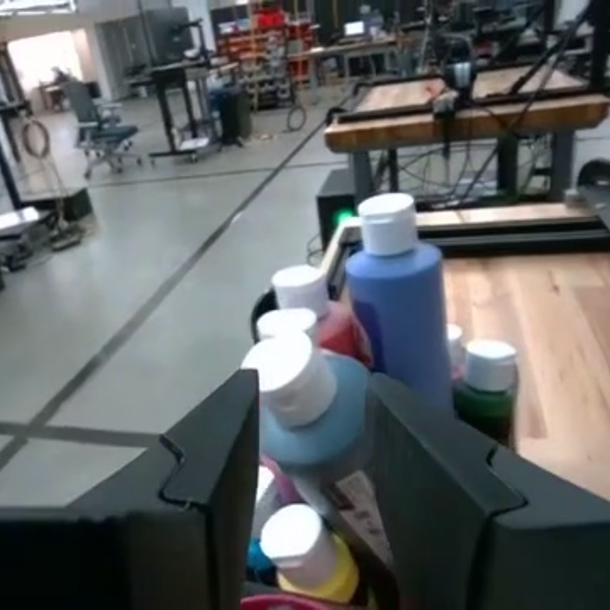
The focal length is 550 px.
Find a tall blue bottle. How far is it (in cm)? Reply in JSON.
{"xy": [393, 271], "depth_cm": 27.0}
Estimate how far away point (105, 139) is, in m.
5.917
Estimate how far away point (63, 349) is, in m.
2.569
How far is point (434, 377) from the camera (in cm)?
29.5
